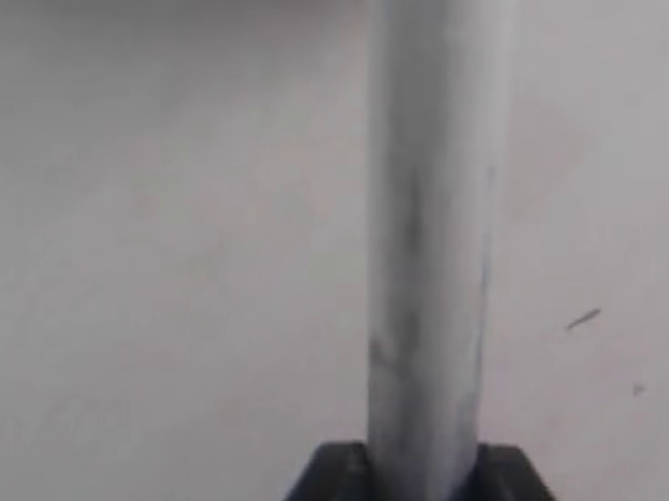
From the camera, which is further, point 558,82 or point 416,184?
point 558,82

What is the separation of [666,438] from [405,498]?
23.4 cm

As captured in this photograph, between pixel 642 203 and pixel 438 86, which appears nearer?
pixel 438 86

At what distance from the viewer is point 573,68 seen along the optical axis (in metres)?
0.298

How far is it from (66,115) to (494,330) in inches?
6.24

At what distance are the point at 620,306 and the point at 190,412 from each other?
153 millimetres

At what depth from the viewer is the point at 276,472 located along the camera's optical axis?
313mm

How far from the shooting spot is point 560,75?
298 millimetres

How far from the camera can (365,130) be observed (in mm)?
301

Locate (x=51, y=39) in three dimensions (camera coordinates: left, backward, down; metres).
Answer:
(0.089, -0.300, -0.067)

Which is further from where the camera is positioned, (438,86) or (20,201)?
(20,201)

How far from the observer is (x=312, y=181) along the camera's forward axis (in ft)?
0.995

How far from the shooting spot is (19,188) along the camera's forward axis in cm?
30.5

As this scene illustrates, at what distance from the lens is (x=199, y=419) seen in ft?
1.024

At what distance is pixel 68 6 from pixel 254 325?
11.8 centimetres

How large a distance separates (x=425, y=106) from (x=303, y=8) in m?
0.218

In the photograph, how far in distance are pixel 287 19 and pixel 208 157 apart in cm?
5.2

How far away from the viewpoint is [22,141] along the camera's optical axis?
304mm

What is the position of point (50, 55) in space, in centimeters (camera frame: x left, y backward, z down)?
(9.0, -30.0, -6.2)

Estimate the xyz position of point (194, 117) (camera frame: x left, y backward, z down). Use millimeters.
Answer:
(46, -302, -44)

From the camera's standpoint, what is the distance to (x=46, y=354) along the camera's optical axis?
31.1 cm
